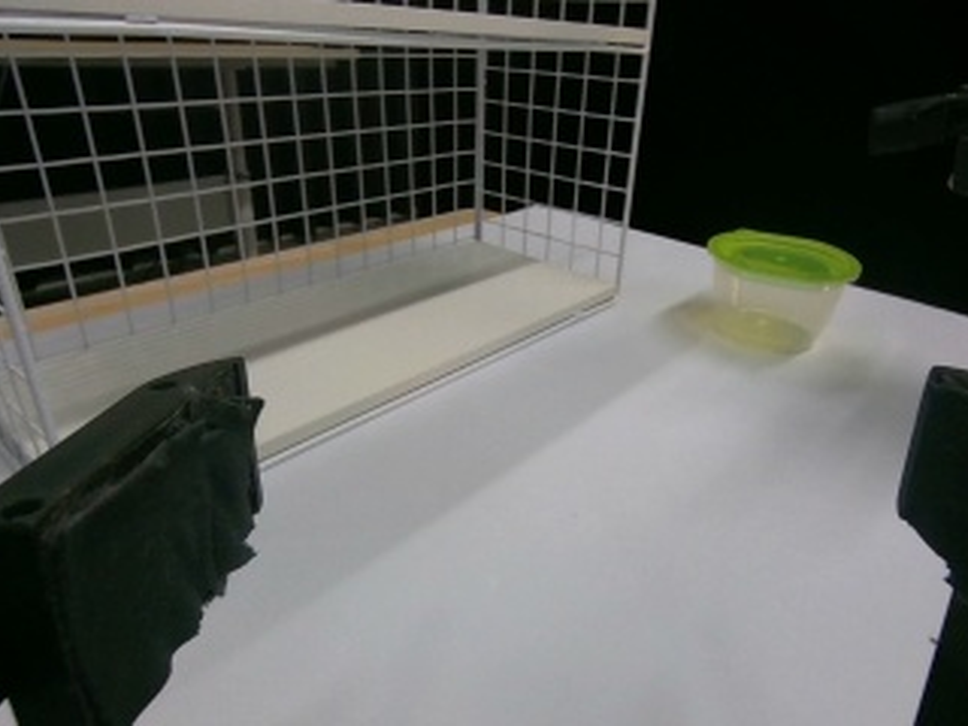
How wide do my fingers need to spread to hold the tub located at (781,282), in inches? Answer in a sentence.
For the tub located at (781,282), the width is 3.1 in.
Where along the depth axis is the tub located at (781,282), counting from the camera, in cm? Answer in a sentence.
From where the picture was taken, the tub located at (781,282) is about 42.8 cm away.
